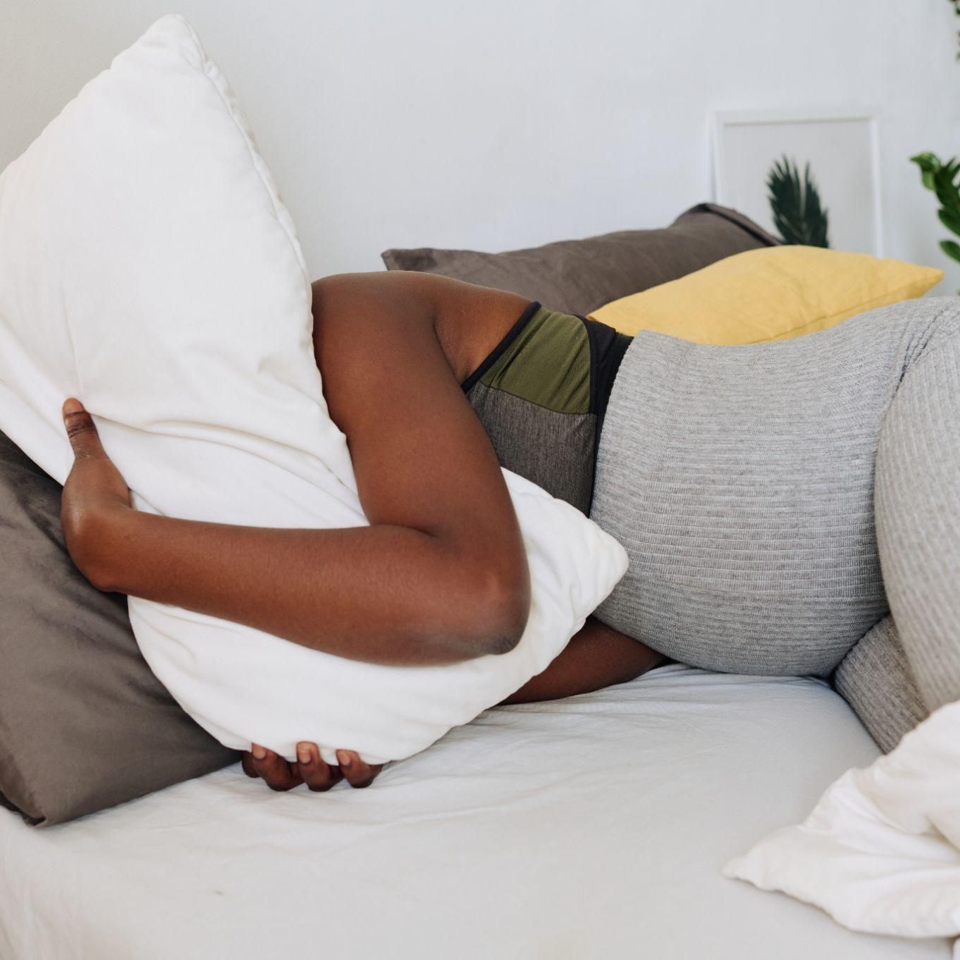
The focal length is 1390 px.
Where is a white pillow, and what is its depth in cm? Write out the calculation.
Position in the image: (205, 390)
Edge pixels: (37, 143), (435, 736)
Apparent size = sqrt((435 - 37)**2 + (736 - 143)**2) = 714 px
Real size ~ 56.6 cm
Distance = focal length * real size / apparent size = 1390 * 56.6 / 714 = 110.2 cm
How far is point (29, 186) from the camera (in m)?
1.105
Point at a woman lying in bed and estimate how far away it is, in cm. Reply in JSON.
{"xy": [654, 474], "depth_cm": 122.5}
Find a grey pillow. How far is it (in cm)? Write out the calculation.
Position in the image: (596, 261)
Edge pixels: (386, 266), (778, 240)
Apparent size = sqrt((778 - 386)**2 + (266 - 240)**2) = 393 px
Real size ~ 49.8 cm
Distance = focal length * real size / apparent size = 1390 * 49.8 / 393 = 176.1 cm
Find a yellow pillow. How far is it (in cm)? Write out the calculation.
Position in the image: (769, 295)
Edge pixels: (591, 316), (942, 272)
Apparent size = sqrt((942 - 591)**2 + (316 - 272)**2) = 354 px
Real size ~ 44.3 cm
Distance = focal length * real size / apparent size = 1390 * 44.3 / 354 = 173.9 cm
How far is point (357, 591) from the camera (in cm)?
102.8
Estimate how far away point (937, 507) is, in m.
0.995
